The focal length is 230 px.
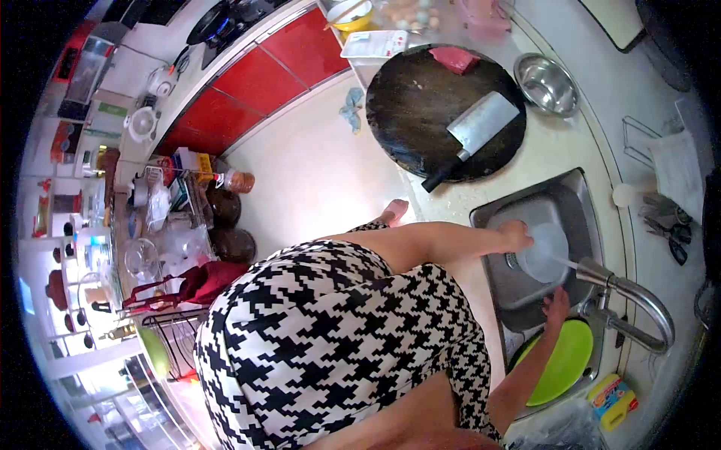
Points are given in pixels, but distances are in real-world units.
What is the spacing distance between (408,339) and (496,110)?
19.57 inches

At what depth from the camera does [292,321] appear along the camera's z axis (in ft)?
0.36

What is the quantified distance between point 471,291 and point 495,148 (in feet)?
1.02

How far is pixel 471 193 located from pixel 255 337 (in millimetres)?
492

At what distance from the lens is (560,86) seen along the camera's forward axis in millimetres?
340

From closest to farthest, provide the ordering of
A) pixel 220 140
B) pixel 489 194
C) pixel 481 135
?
pixel 481 135
pixel 489 194
pixel 220 140

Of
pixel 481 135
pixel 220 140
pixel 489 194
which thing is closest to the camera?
pixel 481 135

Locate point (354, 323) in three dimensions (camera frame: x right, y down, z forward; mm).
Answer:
(-8, 59, 133)

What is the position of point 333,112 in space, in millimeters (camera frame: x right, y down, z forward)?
(-253, -857, 1527)

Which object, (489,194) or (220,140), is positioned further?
(220,140)

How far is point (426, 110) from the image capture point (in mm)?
451

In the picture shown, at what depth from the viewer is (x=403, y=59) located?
0.46 metres

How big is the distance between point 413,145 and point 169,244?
1.20 m

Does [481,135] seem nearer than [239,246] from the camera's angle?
Yes

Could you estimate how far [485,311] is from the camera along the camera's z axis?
45.1 cm

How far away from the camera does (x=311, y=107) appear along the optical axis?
1.52 meters

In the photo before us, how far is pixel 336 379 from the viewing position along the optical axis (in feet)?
0.38

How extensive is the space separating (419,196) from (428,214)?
46 millimetres

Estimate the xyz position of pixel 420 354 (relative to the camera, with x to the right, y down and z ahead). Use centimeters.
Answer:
(4.1, 10.0, 16.0)

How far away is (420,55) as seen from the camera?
17.65 inches

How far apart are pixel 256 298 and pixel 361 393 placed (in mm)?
85

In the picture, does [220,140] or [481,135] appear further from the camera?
[220,140]

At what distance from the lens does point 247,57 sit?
0.78 m
